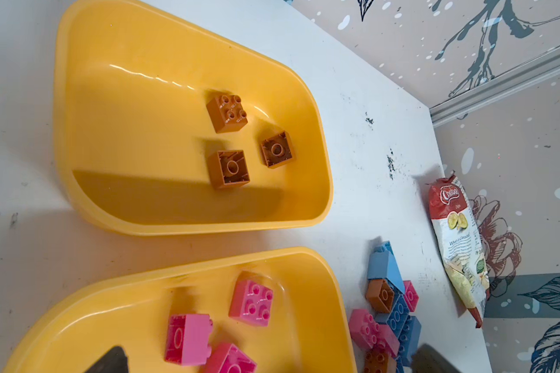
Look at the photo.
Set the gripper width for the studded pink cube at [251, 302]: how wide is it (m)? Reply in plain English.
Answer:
Maybe 0.038m.
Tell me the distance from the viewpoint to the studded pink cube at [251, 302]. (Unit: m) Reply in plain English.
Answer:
Approximately 0.261m.
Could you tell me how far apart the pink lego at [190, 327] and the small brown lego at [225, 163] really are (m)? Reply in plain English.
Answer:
Looks like 0.139m.
